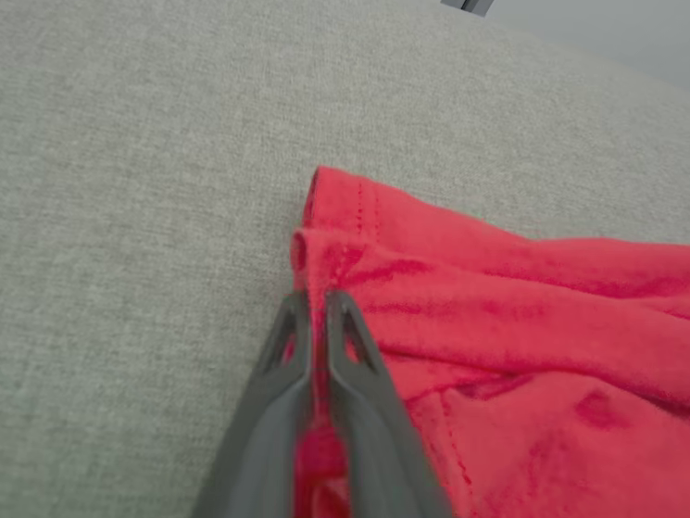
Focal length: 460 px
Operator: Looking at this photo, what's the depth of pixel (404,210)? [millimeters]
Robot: Estimated at 145 millimeters.
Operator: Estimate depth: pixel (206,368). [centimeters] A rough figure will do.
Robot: The camera is 11 centimeters from pixel (206,368).
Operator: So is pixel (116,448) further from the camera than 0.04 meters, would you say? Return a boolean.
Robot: true
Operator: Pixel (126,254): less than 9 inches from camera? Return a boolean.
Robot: true
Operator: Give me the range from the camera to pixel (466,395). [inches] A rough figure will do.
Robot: I'd estimate 5 inches.
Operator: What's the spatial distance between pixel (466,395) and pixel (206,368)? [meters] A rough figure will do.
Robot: ~0.07 meters
